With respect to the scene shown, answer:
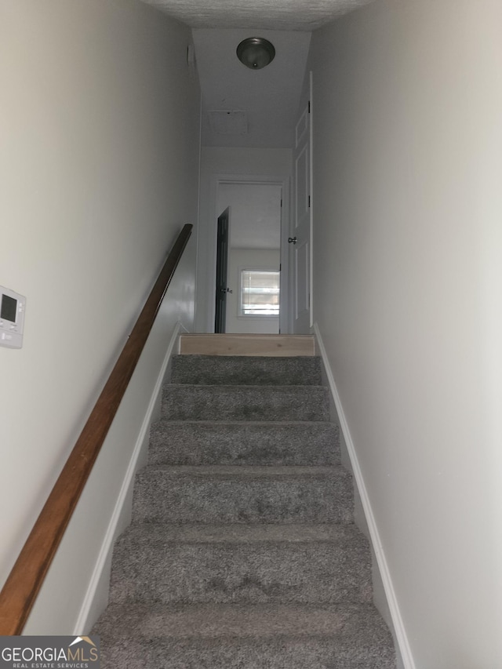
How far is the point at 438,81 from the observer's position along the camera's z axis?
123 cm

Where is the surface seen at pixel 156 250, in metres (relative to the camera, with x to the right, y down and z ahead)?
(-0.51, -0.45, 2.45)

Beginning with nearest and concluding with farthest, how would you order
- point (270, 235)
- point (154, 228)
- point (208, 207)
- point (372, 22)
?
1. point (372, 22)
2. point (154, 228)
3. point (208, 207)
4. point (270, 235)

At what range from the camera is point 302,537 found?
1.73 meters

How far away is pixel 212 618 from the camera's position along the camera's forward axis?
146 centimetres

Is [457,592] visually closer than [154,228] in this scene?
Yes

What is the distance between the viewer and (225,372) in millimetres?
2770

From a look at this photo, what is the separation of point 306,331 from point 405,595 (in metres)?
2.28

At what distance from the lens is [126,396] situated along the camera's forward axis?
1.82 metres

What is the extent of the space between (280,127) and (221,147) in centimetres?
72

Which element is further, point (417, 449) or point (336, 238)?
point (336, 238)

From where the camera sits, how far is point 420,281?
133 centimetres

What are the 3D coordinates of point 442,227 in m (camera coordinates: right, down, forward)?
(0.50, -0.28, 1.19)

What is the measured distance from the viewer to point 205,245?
4910mm

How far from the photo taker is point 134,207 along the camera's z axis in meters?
1.98

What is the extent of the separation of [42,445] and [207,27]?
9.35ft

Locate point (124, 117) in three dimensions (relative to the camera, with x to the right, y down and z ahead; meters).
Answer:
(-0.51, -0.87, 1.81)

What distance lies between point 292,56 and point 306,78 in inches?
8.1

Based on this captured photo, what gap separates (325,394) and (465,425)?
1.45 metres

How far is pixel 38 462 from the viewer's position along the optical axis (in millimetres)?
1133

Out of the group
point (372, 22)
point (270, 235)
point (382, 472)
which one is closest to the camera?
point (382, 472)

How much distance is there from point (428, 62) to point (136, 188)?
1238 millimetres

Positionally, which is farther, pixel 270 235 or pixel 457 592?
pixel 270 235
